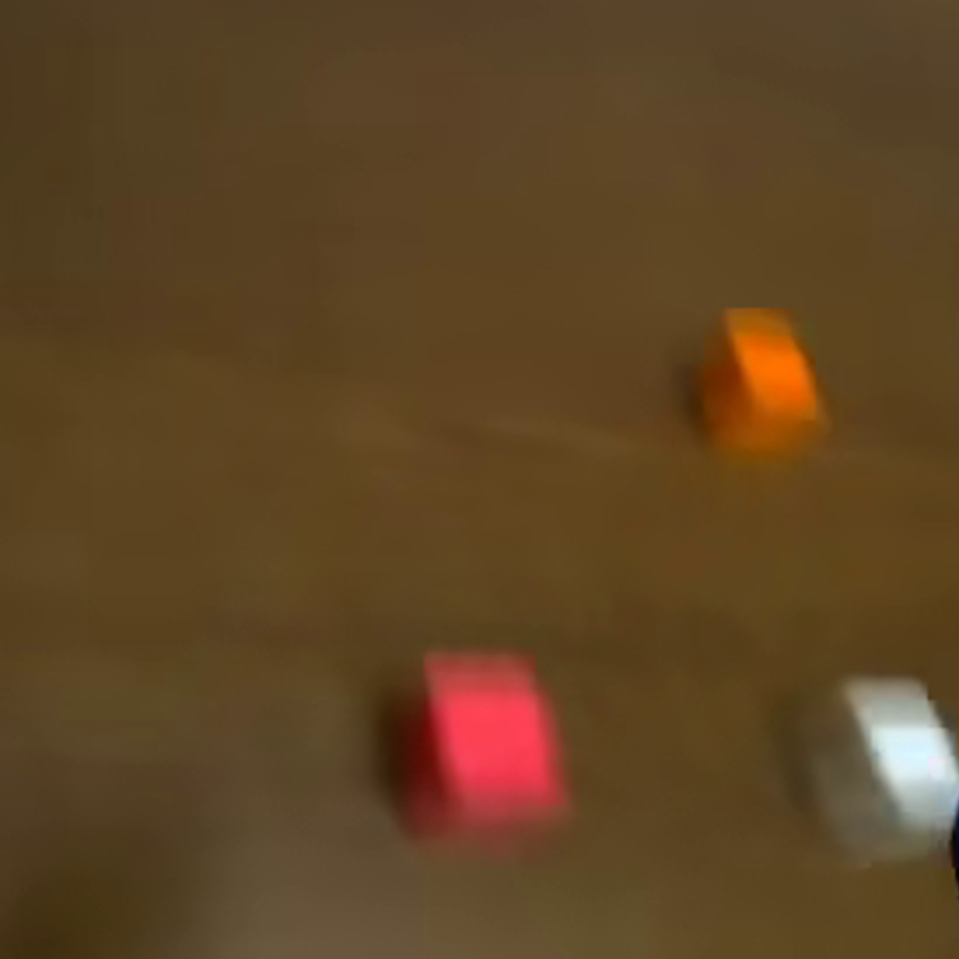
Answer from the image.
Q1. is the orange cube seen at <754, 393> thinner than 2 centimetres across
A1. No.

